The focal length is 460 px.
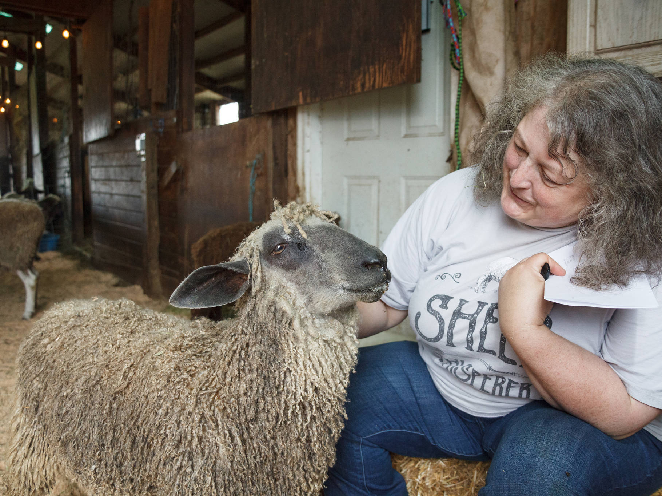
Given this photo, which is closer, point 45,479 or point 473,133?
point 45,479

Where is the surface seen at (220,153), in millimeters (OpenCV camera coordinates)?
(-1134, -975, 4811)

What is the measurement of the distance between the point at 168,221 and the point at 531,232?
17.1 ft

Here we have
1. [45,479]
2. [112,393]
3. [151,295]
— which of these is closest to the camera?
[112,393]

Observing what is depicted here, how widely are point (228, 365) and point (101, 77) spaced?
671 cm

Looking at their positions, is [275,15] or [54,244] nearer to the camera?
[275,15]

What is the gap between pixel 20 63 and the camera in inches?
461

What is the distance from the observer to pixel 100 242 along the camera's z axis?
26.1 feet

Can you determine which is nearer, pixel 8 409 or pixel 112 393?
pixel 112 393

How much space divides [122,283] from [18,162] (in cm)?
907

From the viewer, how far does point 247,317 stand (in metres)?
1.48

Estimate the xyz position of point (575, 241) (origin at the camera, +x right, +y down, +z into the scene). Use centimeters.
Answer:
(74, -2, 138)

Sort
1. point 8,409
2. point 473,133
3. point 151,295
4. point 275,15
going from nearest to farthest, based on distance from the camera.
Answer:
1. point 473,133
2. point 8,409
3. point 275,15
4. point 151,295

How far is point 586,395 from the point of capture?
1.23 metres

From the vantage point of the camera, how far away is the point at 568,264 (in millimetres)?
1356

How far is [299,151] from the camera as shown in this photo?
4008 mm

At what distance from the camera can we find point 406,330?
341cm

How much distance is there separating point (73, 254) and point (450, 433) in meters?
9.42

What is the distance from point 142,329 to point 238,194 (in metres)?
2.91

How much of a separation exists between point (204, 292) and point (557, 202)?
106 cm

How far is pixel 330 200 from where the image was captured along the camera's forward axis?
158 inches

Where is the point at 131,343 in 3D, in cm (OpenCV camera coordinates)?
(-72, 35, 170)

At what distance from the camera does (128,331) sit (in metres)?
1.77
